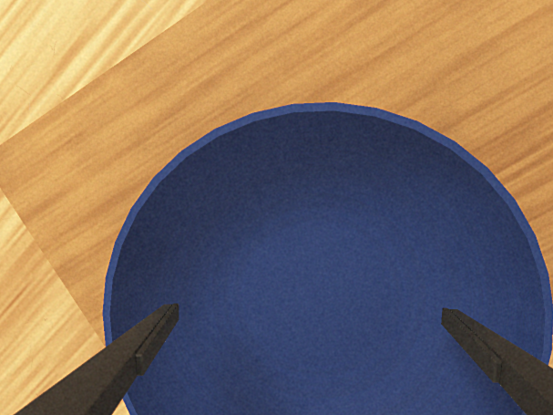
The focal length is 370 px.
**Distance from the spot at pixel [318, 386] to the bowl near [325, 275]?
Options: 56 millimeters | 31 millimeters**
56 millimeters

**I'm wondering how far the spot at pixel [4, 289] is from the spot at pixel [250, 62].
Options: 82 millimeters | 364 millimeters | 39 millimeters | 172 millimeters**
172 millimeters

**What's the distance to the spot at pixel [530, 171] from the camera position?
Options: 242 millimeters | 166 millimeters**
166 millimeters

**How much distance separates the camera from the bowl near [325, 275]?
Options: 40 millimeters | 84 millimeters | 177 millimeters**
177 millimeters

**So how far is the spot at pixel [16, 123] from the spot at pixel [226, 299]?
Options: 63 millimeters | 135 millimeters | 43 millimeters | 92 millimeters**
135 millimeters

